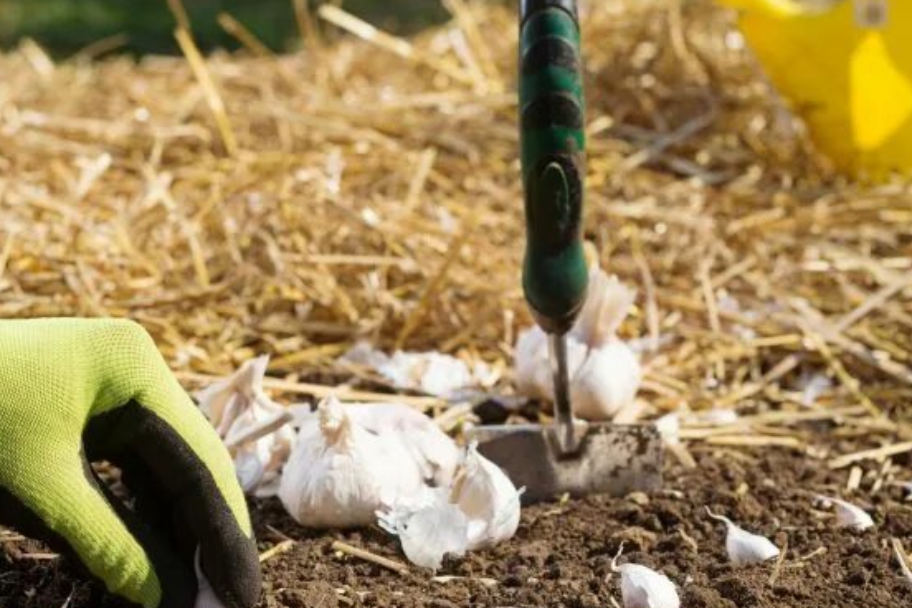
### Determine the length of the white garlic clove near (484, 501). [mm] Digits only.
38

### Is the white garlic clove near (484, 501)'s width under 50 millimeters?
yes

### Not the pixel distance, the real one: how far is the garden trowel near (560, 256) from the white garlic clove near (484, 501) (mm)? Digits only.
98

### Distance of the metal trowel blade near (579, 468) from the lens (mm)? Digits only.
1161

